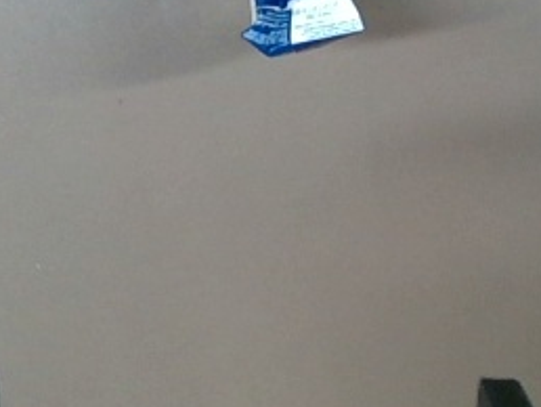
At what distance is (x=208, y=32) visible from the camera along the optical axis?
2.029ft

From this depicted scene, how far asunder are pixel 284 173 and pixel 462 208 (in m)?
0.147

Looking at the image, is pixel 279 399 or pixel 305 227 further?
pixel 279 399

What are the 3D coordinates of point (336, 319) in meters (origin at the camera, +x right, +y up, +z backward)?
(0.055, -0.095, -0.687)

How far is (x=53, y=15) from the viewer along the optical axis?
617 mm

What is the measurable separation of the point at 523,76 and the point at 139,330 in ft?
1.227

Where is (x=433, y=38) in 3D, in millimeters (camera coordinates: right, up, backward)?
(126, 127, -616)

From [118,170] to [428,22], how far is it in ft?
0.889

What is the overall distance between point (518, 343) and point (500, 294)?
0.154 ft

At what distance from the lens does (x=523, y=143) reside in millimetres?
639

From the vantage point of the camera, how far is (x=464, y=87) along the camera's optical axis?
62.7 cm

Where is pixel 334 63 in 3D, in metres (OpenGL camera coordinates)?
(0.050, 0.109, -0.623)

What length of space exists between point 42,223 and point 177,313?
0.132 m

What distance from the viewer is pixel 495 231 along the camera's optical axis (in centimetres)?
66.2

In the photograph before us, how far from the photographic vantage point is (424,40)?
2.023 feet

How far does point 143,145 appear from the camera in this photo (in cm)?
64.7

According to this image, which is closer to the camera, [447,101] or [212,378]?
[447,101]

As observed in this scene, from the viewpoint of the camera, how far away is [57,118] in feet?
2.106

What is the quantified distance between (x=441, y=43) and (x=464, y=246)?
168 mm

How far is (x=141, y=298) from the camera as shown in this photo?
68.6 centimetres
